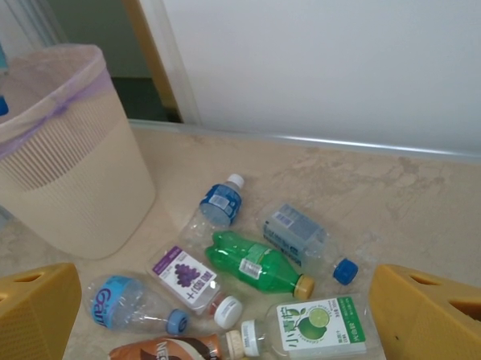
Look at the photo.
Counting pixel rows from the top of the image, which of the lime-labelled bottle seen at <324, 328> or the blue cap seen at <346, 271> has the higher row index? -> The lime-labelled bottle
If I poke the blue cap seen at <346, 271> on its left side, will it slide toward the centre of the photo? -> No
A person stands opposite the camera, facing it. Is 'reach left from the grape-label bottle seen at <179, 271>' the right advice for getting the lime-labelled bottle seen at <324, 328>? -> Yes
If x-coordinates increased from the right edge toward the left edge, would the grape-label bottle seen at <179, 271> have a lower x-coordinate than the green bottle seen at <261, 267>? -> No
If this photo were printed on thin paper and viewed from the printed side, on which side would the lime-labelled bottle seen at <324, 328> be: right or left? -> Right
